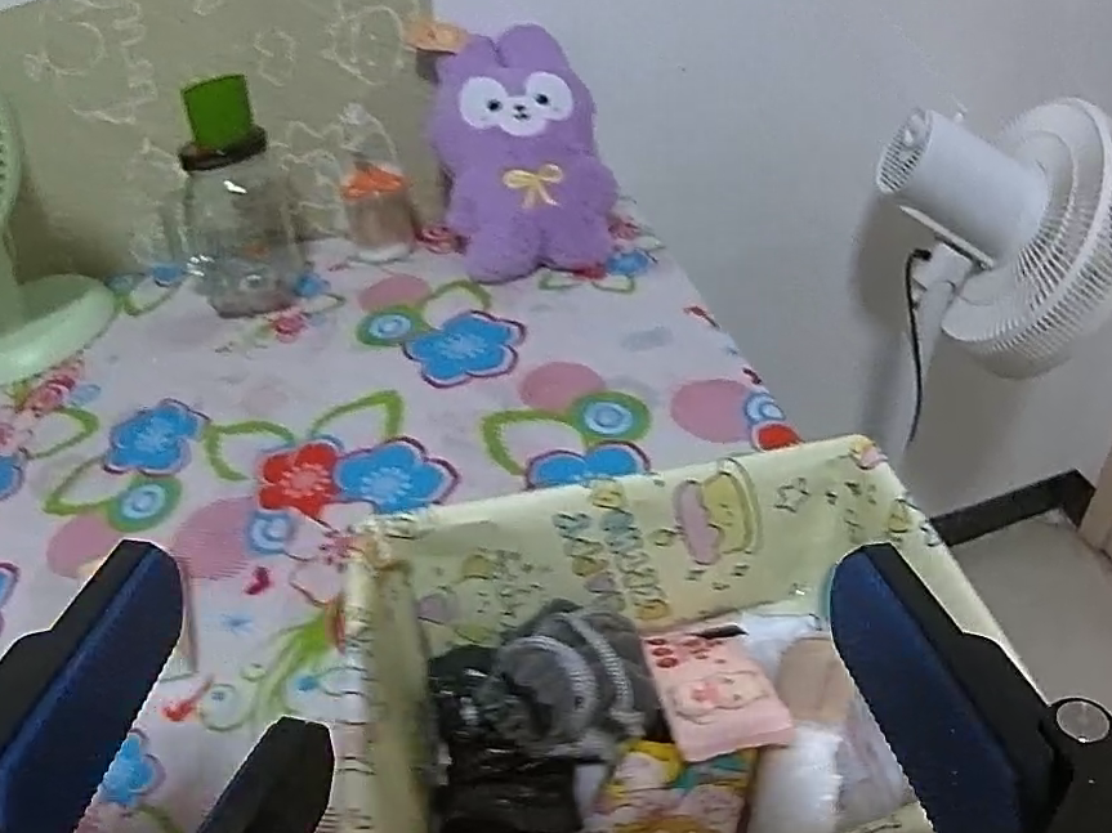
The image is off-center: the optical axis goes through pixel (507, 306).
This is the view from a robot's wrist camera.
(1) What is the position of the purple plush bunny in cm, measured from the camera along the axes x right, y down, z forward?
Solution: (1.6, -13.8, 61.1)
